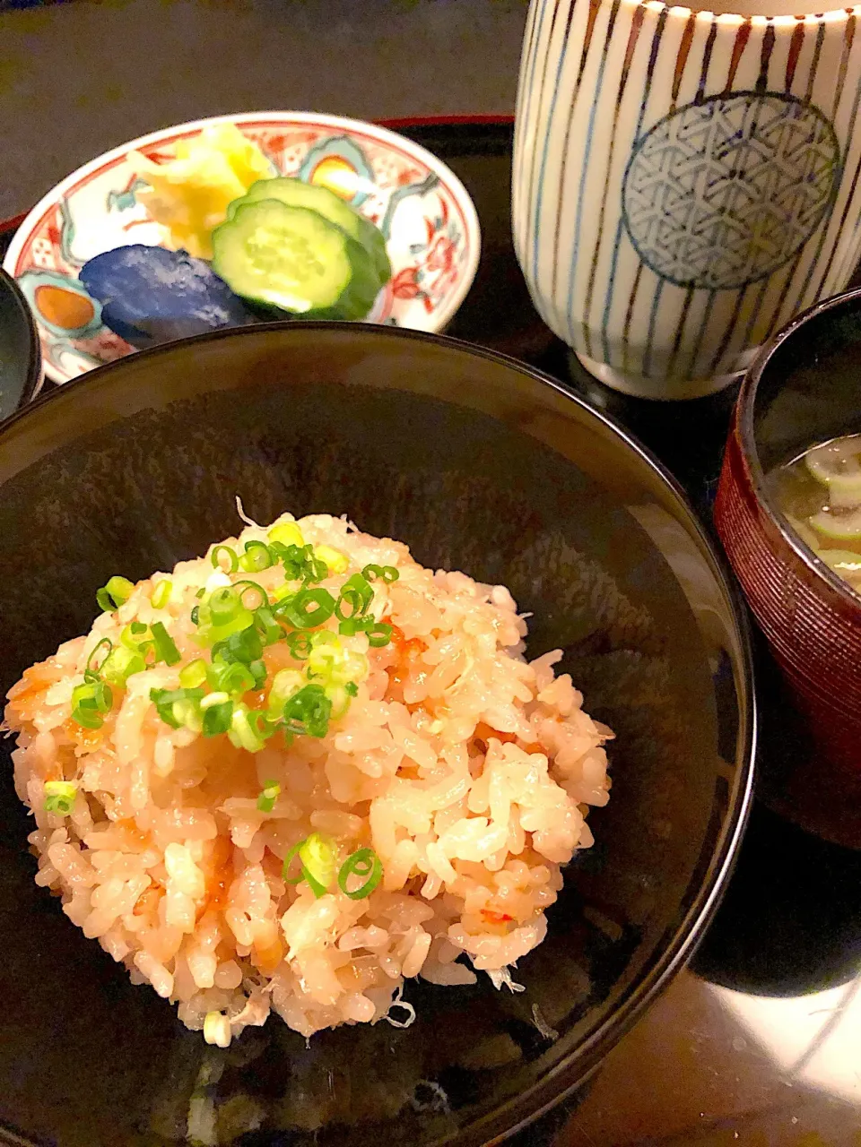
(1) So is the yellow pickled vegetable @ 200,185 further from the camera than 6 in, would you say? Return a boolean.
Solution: true
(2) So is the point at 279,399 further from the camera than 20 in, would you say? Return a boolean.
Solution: false
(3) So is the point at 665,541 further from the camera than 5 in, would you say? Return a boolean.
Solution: true
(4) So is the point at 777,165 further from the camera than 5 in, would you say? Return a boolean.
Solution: true
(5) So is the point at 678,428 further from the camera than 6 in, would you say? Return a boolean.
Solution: true
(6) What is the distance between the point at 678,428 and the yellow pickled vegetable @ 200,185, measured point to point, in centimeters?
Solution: 14.2 cm
